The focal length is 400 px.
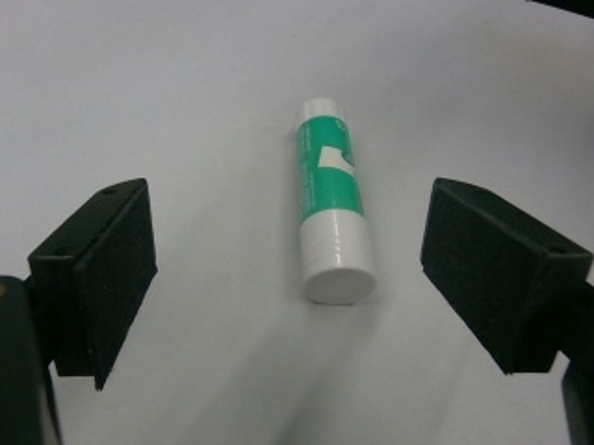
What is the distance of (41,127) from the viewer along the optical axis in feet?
0.665

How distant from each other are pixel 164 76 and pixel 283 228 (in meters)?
0.137

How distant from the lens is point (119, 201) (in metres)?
0.088

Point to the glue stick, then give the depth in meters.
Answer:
[331, 212], 0.148 meters

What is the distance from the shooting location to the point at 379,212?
181mm

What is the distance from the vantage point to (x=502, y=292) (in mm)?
84

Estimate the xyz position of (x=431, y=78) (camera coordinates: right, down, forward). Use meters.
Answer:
(0.082, -0.089, 0.256)

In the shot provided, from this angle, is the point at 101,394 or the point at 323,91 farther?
the point at 323,91

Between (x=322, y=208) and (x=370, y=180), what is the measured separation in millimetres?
52

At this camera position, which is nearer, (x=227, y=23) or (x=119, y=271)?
(x=119, y=271)

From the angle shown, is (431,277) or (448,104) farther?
(448,104)

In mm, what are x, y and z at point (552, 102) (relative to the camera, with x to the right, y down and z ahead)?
(148, -70, 247)

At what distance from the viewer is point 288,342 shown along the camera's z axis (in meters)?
0.139

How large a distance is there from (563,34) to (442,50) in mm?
99

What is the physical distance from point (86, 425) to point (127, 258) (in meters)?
0.068

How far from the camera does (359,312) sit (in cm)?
14.9

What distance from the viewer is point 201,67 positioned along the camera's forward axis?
0.249 metres

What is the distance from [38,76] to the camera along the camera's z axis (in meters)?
0.232
